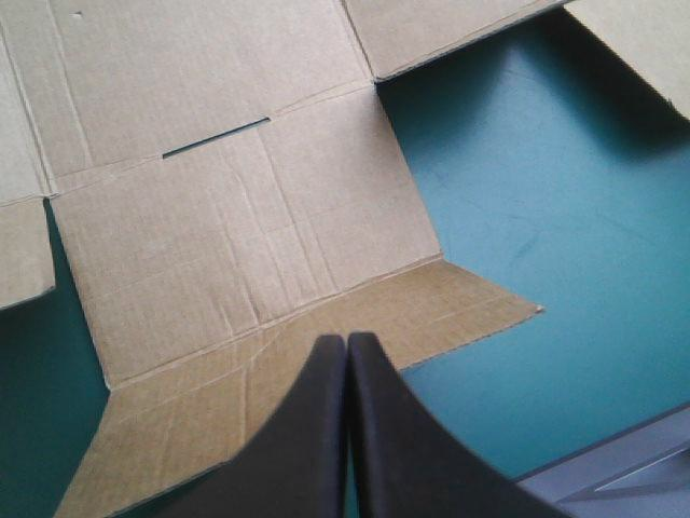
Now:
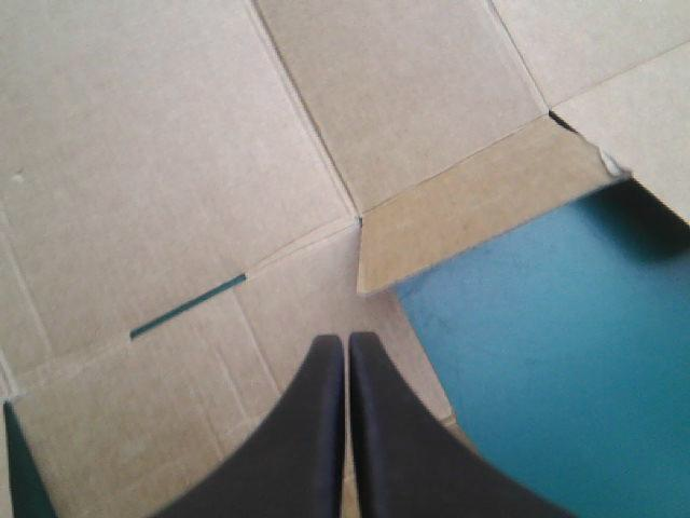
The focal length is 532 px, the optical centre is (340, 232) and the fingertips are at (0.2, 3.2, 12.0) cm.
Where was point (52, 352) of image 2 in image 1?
[91, 162]
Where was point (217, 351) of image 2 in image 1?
[238, 176]
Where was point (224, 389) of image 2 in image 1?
[242, 207]
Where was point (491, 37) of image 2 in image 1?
out of view
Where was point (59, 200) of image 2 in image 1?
[111, 38]
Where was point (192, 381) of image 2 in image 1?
[214, 197]
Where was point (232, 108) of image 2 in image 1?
out of view
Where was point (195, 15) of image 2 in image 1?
out of view
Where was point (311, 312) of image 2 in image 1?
[324, 154]
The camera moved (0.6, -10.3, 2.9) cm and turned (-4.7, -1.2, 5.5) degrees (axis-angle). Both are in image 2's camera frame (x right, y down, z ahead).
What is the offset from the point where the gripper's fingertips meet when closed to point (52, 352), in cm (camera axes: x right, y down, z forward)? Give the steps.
Same point in image 1: (91, 162)
Lens distortion: small
Without the rotation = (91, 162) rotated by (4.7, 1.2, -5.5) degrees = (94, 142)
Shift in y = 142 - 352 = -210 px
Pixels from centre = 142 - 232 = -90 px
Depth = (focal length · move down - pixels from centre · move ahead) / shift = (532 · (-10.3) - (-90) · 2.9) / (-210) = (-5479.6 - (-261)) / (-210) = -5218.6 / (-210) = 24.9 cm
Right of the camera ≈ -13.3 cm
Down from the camera ≈ 5.5 cm
From the fingertips = (right, down, depth) - fingertips = (-13.3, 5.5, 24.9) - (0.2, 3.2, 12.0) = (-13.5, 2.3, 12.9) cm
Between the fingers? no
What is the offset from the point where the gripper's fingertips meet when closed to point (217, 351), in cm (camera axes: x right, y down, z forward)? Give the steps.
Same point in image 1: (238, 176)
Lens distortion: small
Without the rotation = (238, 176) rotated by (4.7, 1.2, -5.5) degrees = (241, 141)
Shift in y = 141 - 351 = -210 px
Pixels from centre = 141 - 232 = -91 px
Depth = (focal length · move down - pixels from centre · move ahead) / shift = (532 · (-10.3) - (-91) · 2.9) / (-210) = (-5479.6 - (-263.9)) / (-210) = -5215.7 / (-210) = 24.8 cm
Right of the camera = (x - centre x) · depth / focal length = (217 - 340) · 24.8 / 532 = -5.7 cm
Down from the camera = (y - centre y) · depth / focal length = (351 - 232) · 24.8 / 532 = 5.5 cm
From the fingertips = (right, down, depth) - fingertips = (-5.7, 5.5, 24.8) - (0.2, 3.2, 12.0) = (-5.9, 2.3, 12.8) cm
Between the fingers? no
